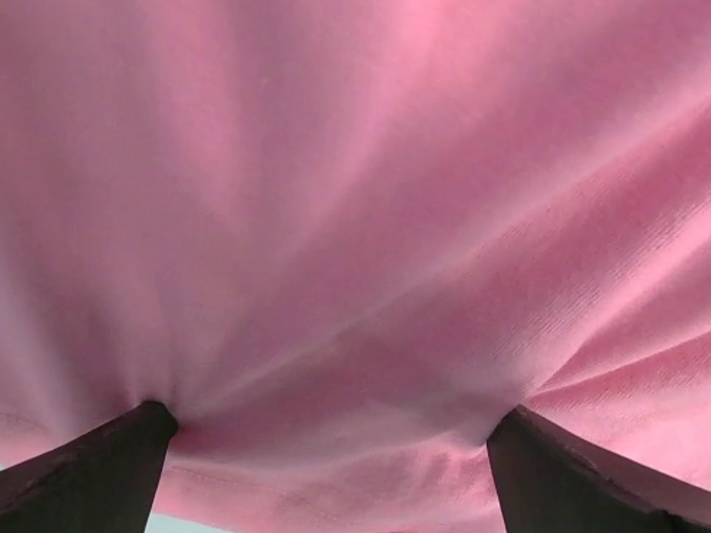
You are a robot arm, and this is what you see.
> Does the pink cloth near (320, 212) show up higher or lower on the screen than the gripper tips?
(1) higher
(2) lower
1
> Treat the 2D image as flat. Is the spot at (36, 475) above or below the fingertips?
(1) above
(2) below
2
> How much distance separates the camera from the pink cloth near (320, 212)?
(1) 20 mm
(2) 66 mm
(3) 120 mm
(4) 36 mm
3
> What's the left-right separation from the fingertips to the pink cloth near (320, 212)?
right 1 mm
